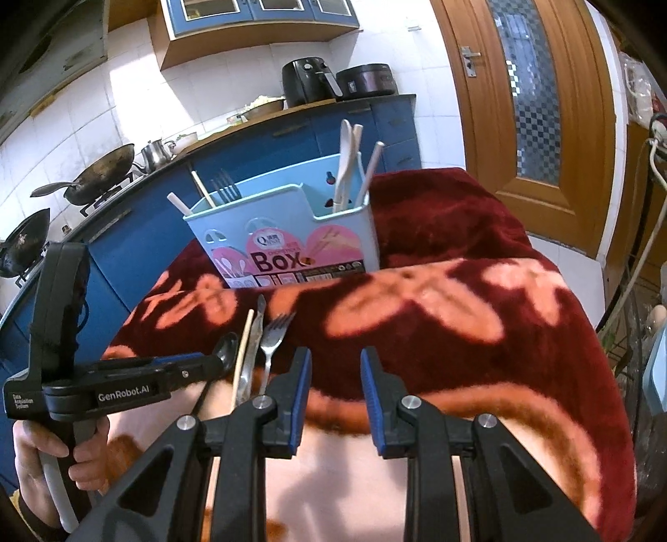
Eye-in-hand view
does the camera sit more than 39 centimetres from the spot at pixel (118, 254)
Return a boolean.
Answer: True
